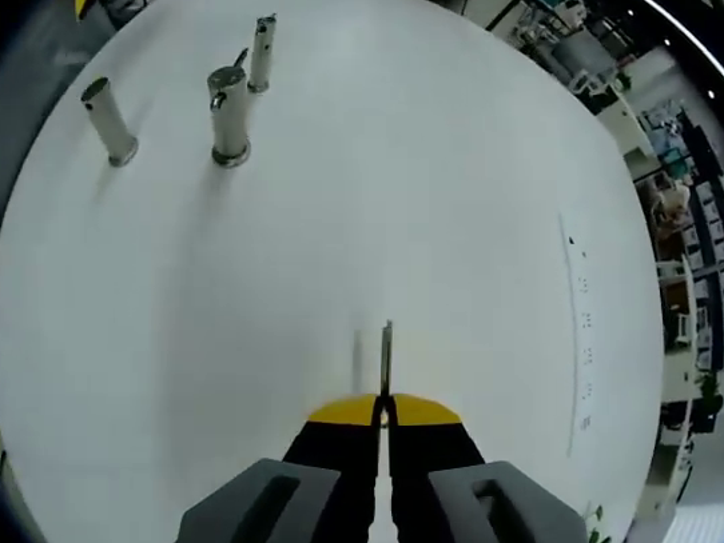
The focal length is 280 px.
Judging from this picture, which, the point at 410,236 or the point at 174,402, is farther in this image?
the point at 410,236

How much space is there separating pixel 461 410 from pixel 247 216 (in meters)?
0.189

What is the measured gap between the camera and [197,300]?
13.6 centimetres

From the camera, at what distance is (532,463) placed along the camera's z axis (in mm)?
183

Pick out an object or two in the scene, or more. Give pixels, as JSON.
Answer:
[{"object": "loose cotter pin", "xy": [388, 352]}]

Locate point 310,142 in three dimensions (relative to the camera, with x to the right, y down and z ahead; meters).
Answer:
(-0.037, -0.090, 0.182)

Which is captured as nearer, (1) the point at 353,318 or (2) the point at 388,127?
(1) the point at 353,318

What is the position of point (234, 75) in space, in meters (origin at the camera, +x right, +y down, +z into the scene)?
(-0.063, -0.093, 0.101)

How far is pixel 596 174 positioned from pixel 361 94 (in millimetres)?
473

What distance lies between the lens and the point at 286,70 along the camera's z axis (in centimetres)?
19.1

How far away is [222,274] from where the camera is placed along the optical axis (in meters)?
0.144

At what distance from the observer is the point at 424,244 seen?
0.192 metres

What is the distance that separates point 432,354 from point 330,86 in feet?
0.736

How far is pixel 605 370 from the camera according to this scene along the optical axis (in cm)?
25.4

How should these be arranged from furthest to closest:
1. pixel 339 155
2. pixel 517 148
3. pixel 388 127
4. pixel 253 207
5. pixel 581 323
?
pixel 517 148
pixel 581 323
pixel 388 127
pixel 339 155
pixel 253 207

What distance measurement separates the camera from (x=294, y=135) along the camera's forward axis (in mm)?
179

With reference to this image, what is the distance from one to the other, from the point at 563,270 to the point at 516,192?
0.100 meters

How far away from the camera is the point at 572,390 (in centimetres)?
22.0
